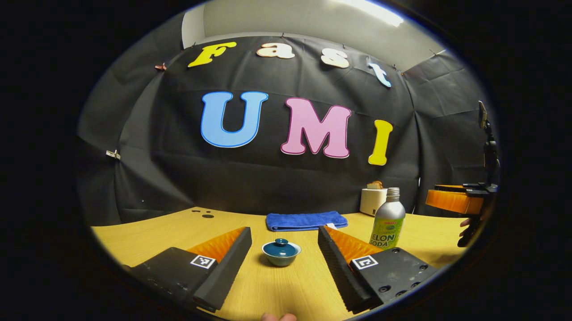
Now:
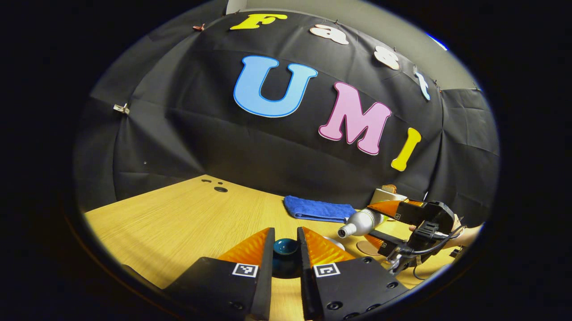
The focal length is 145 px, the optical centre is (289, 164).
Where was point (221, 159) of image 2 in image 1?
[205, 191]
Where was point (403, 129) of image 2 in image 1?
[370, 123]
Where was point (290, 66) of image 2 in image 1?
[243, 95]
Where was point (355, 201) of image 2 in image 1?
[343, 206]
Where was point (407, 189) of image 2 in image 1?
[396, 180]
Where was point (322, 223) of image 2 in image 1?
[301, 232]
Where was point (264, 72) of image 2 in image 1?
[222, 107]
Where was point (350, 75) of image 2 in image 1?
[299, 87]
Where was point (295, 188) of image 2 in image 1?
[278, 206]
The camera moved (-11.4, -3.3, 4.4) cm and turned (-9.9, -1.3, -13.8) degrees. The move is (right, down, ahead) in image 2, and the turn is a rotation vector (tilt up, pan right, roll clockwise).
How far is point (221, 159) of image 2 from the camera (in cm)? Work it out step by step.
In image 1: (205, 191)
Lens distortion: too large to triangulate
Depth ~ 60.8 cm
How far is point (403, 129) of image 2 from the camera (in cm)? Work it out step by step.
In image 1: (370, 123)
Lens distortion: too large to triangulate
Depth ~ 63.2 cm
